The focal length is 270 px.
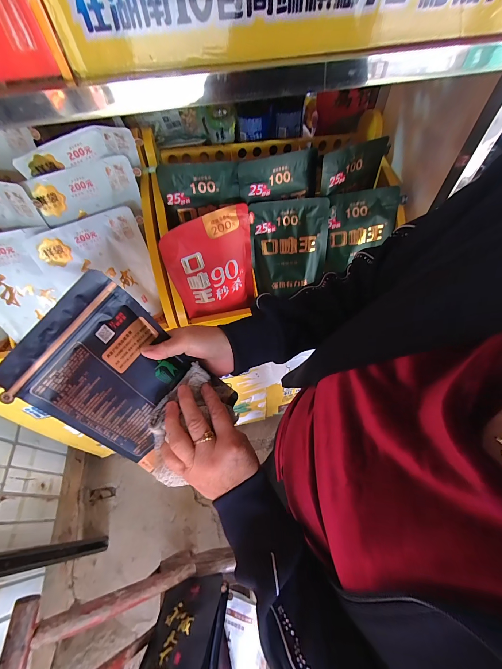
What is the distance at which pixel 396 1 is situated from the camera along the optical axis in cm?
26.8

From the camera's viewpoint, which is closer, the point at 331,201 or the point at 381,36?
the point at 381,36

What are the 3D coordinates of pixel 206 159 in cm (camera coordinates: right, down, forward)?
(-9.7, -38.0, 58.9)

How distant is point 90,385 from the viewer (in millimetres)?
308

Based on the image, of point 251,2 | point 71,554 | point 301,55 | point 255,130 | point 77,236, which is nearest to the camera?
point 251,2

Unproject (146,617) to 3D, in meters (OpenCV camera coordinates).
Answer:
(-0.348, 0.944, 0.903)

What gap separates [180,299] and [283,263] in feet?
0.730

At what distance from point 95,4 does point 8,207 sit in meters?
0.349

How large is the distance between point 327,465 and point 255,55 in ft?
1.287

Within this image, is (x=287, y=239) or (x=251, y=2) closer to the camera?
(x=251, y=2)

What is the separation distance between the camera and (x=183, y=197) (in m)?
0.487

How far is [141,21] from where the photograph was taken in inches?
9.63

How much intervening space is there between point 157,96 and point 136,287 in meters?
0.330

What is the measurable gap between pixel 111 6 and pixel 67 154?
0.238 m

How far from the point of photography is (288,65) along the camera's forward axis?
27.8 cm

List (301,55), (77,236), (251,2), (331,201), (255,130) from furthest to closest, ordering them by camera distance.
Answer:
(255,130), (331,201), (77,236), (301,55), (251,2)

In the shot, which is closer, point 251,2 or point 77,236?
point 251,2

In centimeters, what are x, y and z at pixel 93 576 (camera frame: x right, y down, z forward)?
(-55.9, 86.2, 96.2)

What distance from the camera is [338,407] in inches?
8.92

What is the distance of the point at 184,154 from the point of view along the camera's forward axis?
1.844ft

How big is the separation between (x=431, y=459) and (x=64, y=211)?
583 millimetres

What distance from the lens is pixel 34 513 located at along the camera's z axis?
0.837 m

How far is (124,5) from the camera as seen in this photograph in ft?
0.776
